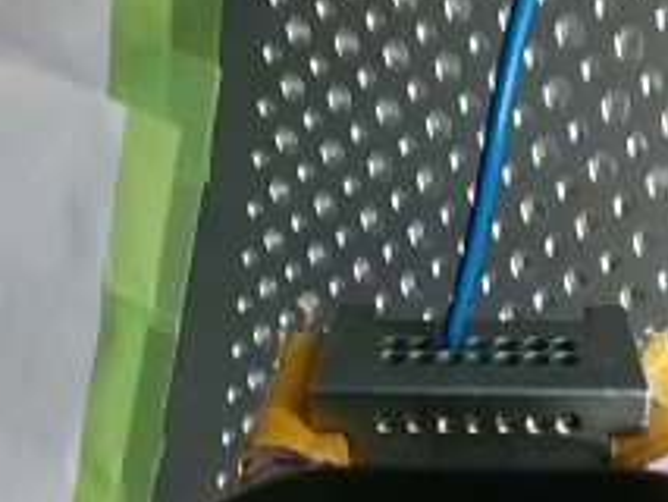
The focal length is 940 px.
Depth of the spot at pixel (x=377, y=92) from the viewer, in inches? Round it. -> ~13 in.
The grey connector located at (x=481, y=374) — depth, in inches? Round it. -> ~5 in.
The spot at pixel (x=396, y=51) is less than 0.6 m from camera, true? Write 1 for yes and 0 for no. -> 1
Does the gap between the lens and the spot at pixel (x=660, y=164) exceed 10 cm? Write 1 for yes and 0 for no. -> 1
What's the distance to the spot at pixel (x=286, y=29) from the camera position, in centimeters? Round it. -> ~35 cm.
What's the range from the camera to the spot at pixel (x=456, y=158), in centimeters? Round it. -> ~33 cm.
